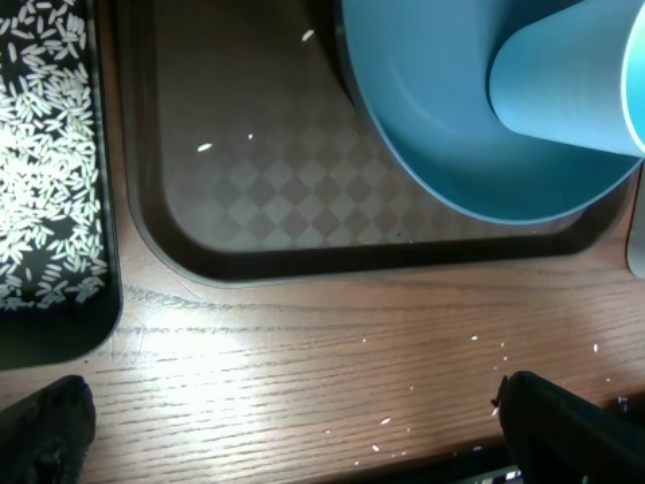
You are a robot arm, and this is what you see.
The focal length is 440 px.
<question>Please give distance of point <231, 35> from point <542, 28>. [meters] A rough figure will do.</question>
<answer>0.15 m.</answer>
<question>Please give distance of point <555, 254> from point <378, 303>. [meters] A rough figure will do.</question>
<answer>0.12 m.</answer>
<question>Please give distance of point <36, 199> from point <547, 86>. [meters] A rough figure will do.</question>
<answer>0.23 m.</answer>
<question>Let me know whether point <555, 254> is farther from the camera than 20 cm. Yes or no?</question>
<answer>Yes.</answer>
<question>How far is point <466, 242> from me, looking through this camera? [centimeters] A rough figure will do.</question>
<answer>27 cm.</answer>
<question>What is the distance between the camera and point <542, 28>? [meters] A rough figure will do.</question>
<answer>0.21 m.</answer>
